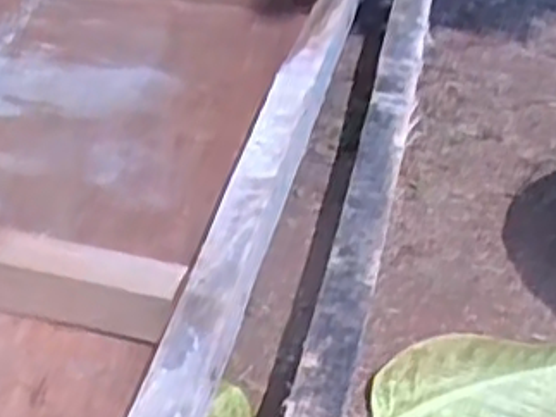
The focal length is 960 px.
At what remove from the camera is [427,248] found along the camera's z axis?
84.4 cm

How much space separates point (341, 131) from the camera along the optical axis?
98.0 centimetres

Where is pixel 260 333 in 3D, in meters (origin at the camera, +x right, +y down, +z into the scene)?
(-0.014, 0.099, 0.754)

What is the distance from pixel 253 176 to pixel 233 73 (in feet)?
0.843

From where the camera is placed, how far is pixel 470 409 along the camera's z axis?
0.686 metres

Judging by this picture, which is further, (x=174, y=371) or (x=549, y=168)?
(x=549, y=168)

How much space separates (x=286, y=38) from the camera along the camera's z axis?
1035 mm

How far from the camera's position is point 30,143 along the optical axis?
2.953ft

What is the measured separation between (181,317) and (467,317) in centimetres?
25.1

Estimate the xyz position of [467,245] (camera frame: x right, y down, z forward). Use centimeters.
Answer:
(16.4, 3.3, 84.4)

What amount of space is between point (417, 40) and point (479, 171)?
0.485ft

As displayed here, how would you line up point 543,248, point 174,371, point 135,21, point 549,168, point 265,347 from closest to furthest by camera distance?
1. point 174,371
2. point 265,347
3. point 543,248
4. point 549,168
5. point 135,21

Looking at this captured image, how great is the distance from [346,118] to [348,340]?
0.386m

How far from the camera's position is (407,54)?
94.3cm

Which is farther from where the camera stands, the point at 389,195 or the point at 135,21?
the point at 135,21

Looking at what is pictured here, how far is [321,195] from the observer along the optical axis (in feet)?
2.951

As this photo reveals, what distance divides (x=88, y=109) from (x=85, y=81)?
52 mm

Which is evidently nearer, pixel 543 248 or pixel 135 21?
pixel 543 248

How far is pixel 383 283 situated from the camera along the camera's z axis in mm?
806

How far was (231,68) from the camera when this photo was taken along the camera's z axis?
1.015 m

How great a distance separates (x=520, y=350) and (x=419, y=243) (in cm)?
14.5

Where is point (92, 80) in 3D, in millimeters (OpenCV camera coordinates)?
(-191, -131, 982)

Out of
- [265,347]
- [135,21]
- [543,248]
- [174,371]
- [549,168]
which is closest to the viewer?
[174,371]
